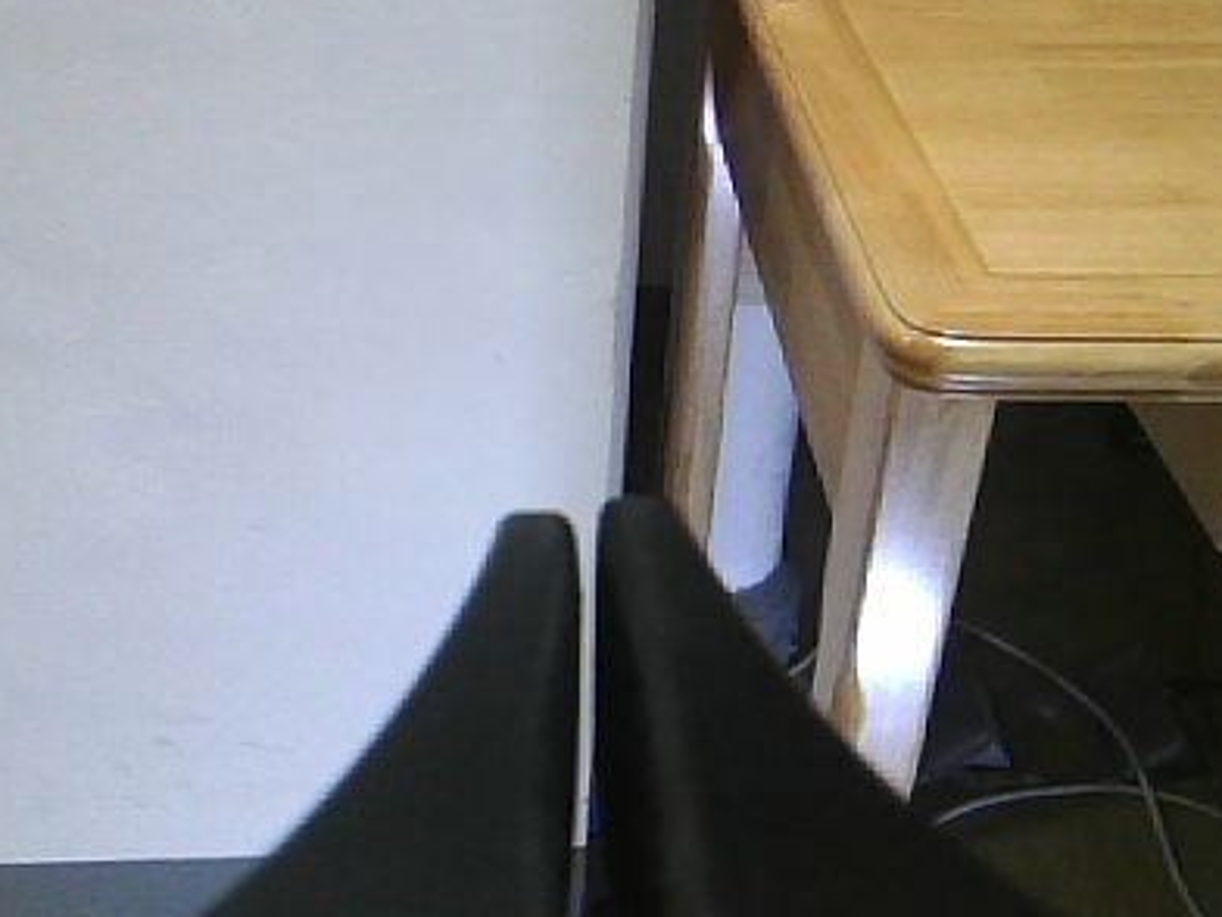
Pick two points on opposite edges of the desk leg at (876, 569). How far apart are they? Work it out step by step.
Actual span ≈ 5.1 cm
Edges: (828, 559), (956, 587)
Apparent span = √((956 − 828)² + (587 − 559)²) = 131 px
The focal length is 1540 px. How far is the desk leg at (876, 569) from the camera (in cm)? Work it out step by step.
Distance from the camera = focal length × actual span ÷ apparent span = 1540 × 5.1 ÷ 131 = 60.0 cm
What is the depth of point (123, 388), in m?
0.834
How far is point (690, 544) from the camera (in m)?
0.109
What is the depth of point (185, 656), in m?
0.928
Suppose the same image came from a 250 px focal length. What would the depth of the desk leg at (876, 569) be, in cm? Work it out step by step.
Distance from the camera = focal length × actual span ÷ apparent span = 250 × 5.1 ÷ 131 = 9.7 cm
